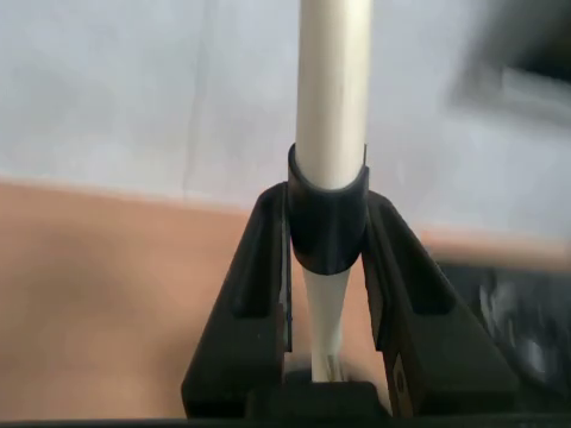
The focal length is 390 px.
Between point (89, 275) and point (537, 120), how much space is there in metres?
0.89

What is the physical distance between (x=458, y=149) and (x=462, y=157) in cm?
2.8

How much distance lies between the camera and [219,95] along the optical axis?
662 millimetres

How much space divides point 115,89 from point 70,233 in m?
0.24

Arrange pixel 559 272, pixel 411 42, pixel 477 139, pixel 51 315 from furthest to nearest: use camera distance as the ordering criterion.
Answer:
pixel 559 272, pixel 477 139, pixel 411 42, pixel 51 315

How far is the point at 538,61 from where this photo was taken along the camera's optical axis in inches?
25.45

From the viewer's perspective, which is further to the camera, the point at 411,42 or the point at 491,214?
the point at 491,214

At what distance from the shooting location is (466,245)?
3.236 ft

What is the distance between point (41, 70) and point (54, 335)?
0.40 m

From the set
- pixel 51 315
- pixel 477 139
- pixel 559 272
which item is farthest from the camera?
pixel 559 272

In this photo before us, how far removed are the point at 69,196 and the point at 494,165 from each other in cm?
87.5

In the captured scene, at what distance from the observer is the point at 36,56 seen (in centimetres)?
58.2

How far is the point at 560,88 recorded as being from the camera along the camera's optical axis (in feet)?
2.16

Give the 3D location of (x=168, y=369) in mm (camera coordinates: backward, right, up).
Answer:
(-503, -152, -202)

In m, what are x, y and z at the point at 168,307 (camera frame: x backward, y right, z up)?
(-0.573, -0.172, -0.137)

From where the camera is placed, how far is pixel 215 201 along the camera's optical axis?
0.80 meters

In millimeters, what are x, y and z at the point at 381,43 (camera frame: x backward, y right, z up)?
(-641, 160, 284)

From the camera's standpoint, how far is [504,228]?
1040 mm

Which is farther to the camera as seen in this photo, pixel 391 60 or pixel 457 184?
pixel 457 184

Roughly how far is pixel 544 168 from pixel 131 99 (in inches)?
35.84

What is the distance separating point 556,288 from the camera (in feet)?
3.15

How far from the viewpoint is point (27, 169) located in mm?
703

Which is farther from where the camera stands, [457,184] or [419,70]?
[457,184]
